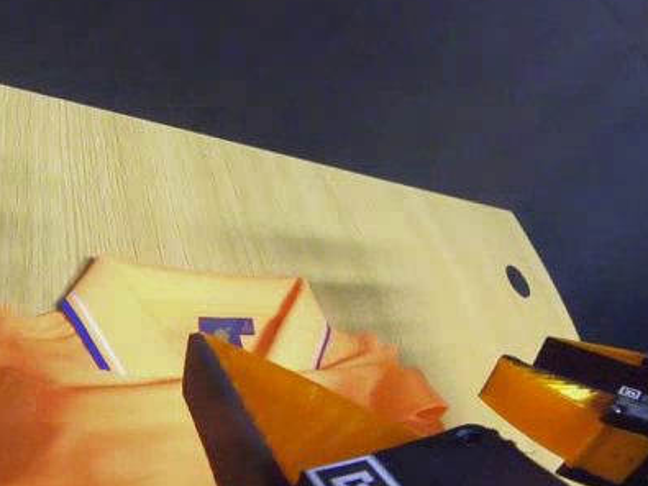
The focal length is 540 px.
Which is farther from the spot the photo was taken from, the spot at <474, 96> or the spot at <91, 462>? The spot at <474, 96> is farther.
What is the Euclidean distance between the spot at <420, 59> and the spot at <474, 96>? About 3.8 inches.
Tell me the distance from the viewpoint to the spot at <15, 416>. I'd estimate 7.6 inches.
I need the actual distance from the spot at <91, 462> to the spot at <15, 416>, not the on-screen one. Approximately 1.7 inches.
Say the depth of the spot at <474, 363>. Roughly 18.9 inches from the viewpoint.
